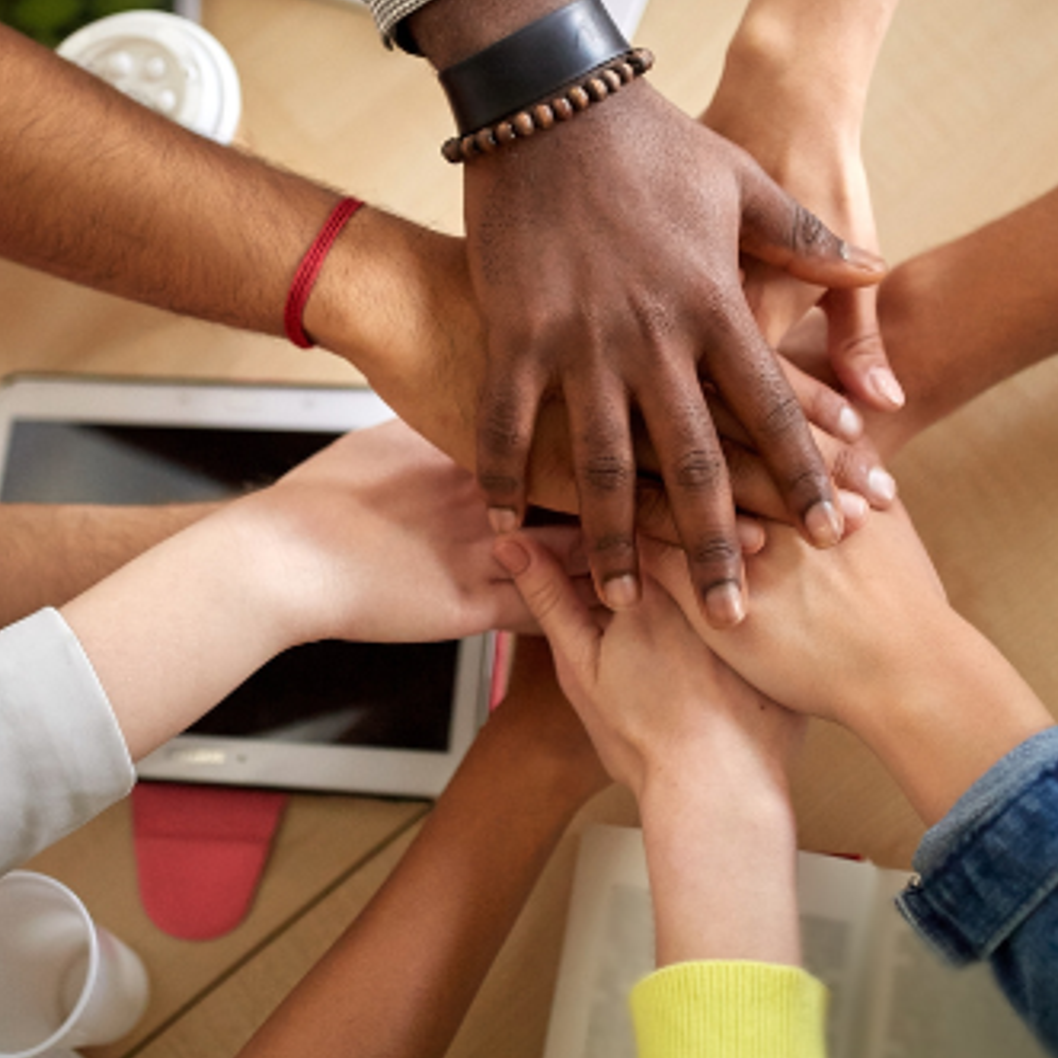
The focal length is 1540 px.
1. Looking at the picture, what's the actual width of the tablet computer @ x=218, y=461? Roughly is fine.
19 cm.
2. Estimate the distance that separates the tablet computer @ x=218, y=461 and the white cup @ x=27, y=973. Roughly is fine.
22 cm.
3. Which is more close to camera, the white cup @ x=27, y=973 or the tablet computer @ x=218, y=461?
The white cup.
